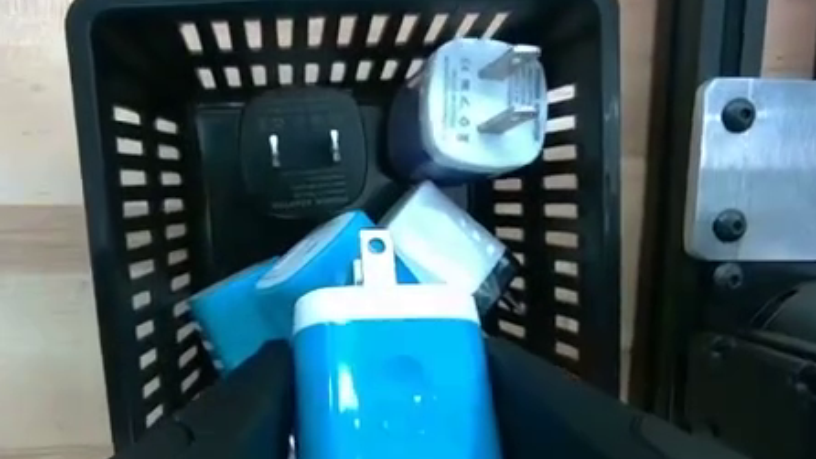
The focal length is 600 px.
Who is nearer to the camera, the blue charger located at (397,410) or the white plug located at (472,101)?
blue charger

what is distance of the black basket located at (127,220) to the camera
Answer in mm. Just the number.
132

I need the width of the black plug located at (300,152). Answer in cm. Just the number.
3.3

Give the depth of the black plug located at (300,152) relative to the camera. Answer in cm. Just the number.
15.5

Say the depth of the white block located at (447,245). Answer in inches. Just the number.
6.0

